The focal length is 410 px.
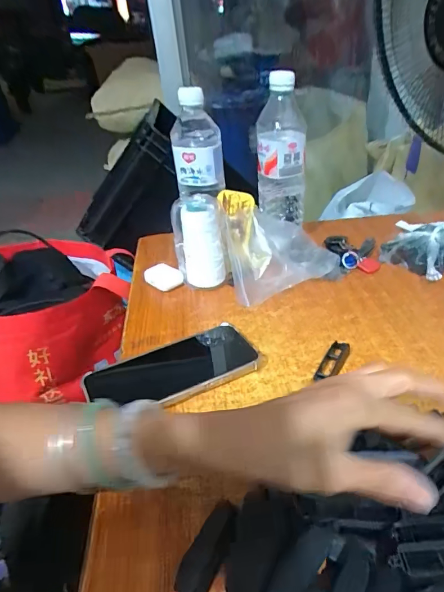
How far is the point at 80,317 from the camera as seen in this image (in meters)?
0.634

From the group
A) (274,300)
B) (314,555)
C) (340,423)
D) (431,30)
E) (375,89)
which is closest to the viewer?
(340,423)

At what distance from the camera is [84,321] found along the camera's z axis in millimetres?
647

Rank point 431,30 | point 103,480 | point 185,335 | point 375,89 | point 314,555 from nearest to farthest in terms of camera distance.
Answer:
1. point 314,555
2. point 103,480
3. point 185,335
4. point 431,30
5. point 375,89

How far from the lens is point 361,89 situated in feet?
7.145

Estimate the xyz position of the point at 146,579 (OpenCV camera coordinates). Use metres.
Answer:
(-0.048, 0.177, 0.236)

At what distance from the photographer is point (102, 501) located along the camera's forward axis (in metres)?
0.298

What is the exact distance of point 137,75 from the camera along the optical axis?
1.861 m

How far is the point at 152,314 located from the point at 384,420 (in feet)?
1.202

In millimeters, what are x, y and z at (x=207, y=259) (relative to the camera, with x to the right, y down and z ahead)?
(-16, -42, 541)

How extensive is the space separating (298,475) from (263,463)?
0.020 meters

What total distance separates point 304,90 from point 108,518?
6.499 ft

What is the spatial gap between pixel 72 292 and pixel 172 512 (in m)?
0.462

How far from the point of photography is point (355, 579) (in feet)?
0.662

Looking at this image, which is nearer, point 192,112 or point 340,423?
point 340,423

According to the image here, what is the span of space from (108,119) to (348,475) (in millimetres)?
1844

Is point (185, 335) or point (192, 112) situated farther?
point (192, 112)

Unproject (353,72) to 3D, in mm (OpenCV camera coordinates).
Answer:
(648, -1059, 2096)

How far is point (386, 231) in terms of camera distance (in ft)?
2.305

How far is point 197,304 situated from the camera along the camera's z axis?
532mm

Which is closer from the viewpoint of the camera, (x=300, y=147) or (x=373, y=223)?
(x=300, y=147)

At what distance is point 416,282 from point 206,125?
35.9cm

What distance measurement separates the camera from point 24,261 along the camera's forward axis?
729mm
